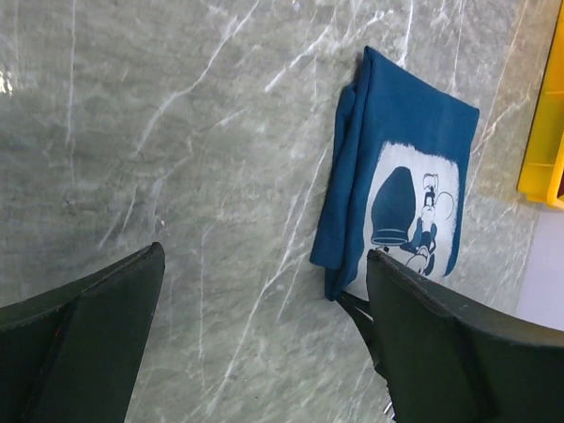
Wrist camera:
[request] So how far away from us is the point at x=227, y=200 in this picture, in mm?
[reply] 255 mm
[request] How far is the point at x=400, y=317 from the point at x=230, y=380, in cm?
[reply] 22.1 cm
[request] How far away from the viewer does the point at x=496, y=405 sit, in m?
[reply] 0.062 m
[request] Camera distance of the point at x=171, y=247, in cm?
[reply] 23.4 cm
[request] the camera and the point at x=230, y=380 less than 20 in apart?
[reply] Yep
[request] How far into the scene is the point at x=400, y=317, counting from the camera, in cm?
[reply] 10.8 cm
